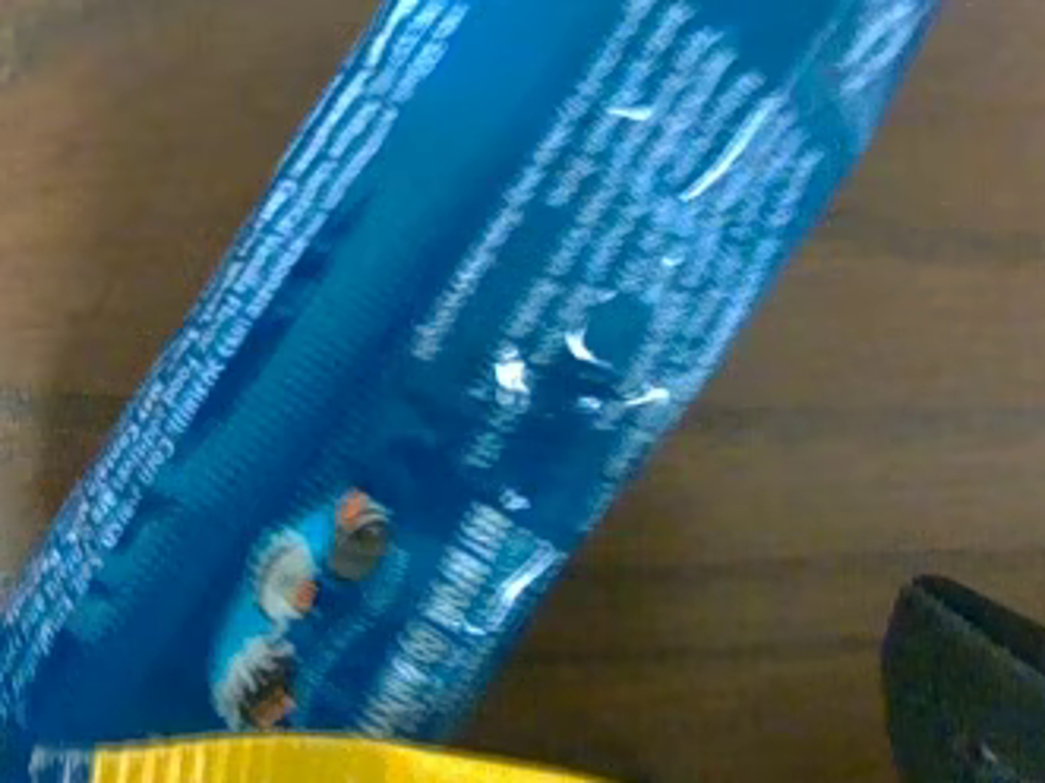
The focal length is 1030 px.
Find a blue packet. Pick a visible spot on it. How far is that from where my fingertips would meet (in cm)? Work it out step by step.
Where the fingertips would meet: pixel (373, 662), depth ≈ 9.5 cm
Blue packet: pixel (585, 134), depth ≈ 8.5 cm
Forward = object depth - fingertip depth = 8.5 - 9.5 = -1.0 cm
Right of the fingertips ≈ 1.8 cm
Down from the fingertips ≈ -4.8 cm
Straight-line distance = sqrt(forward^2 + right^2 + down^2) = sqrt((-1.0)^2 + 1.8^2 + (-4.8)^2) = 5.2 cm
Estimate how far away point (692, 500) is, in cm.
12.5
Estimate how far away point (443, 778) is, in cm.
8.0
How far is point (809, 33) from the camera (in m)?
0.09
